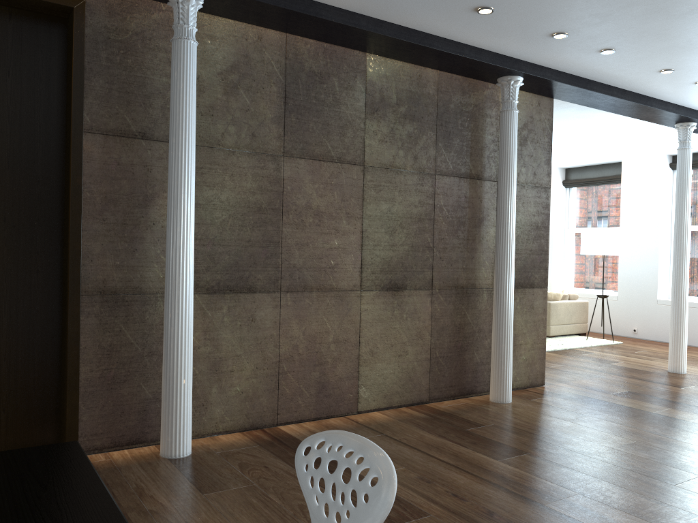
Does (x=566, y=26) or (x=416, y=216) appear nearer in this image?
(x=566, y=26)

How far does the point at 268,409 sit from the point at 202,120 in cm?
211

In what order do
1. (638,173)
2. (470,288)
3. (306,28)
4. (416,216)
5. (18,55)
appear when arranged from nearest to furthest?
(18,55) → (306,28) → (416,216) → (470,288) → (638,173)

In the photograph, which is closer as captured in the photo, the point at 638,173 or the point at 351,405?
the point at 351,405

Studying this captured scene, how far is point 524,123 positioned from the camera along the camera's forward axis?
5859 mm

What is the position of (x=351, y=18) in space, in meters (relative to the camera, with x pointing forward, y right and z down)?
(4.23, 0.02, -1.70)

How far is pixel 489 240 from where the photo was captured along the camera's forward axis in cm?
564

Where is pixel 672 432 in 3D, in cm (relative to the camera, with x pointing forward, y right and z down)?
(459, 245, 130)

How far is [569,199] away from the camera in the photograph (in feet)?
37.7

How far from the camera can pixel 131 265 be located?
388 centimetres

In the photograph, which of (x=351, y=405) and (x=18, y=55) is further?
(x=351, y=405)

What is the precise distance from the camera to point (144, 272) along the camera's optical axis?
12.9 ft

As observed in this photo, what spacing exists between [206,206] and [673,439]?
3.76 m

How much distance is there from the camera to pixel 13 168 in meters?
3.71

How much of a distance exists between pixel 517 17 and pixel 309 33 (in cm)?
149

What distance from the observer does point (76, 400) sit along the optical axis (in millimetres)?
3722

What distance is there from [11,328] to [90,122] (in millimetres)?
1360

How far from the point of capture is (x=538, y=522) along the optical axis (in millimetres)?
2980

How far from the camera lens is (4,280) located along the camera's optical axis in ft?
12.1

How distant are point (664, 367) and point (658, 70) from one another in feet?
12.3

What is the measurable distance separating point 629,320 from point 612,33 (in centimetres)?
671

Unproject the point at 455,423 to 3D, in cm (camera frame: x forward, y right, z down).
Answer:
(468, 83, 126)

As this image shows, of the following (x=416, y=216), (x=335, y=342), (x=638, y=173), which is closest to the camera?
(x=335, y=342)
